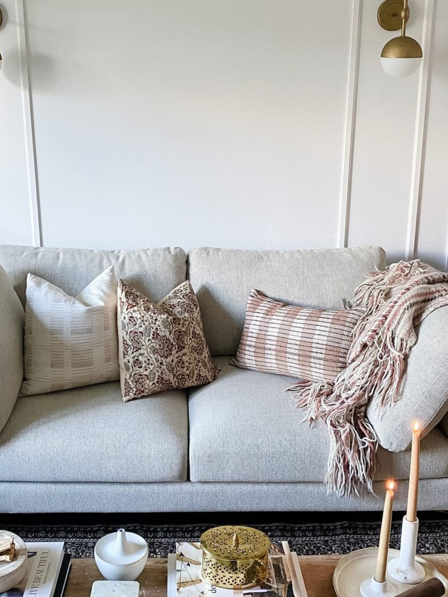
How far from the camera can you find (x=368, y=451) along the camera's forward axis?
2.18 meters

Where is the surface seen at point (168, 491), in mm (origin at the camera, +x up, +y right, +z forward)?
(-568, -166, 2232)

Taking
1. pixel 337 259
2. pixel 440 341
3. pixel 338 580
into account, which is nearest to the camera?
pixel 338 580

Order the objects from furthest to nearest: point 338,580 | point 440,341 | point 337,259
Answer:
point 337,259, point 440,341, point 338,580

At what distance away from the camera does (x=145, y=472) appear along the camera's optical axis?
220 centimetres

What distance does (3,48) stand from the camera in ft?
9.00

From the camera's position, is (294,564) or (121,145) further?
(121,145)

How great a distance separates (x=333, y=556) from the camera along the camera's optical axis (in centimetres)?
176

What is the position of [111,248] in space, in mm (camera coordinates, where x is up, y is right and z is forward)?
(203, -458, 3003)

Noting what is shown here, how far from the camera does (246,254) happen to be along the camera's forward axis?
2.78 metres

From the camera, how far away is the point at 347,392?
2.30m

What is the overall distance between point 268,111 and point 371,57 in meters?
0.44

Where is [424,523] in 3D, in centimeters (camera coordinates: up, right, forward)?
(-72, 65, 249)

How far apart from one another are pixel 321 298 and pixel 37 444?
1.10 metres

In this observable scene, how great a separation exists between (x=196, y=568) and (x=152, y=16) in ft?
6.54

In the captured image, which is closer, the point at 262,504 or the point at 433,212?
the point at 262,504

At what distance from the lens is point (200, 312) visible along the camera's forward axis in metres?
2.66

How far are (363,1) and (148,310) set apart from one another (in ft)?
4.66

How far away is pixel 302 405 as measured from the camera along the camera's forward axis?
7.69ft

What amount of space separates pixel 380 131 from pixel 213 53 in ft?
2.36

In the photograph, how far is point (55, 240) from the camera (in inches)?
117

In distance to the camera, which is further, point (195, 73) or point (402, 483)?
point (195, 73)

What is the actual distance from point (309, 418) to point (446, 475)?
44 centimetres
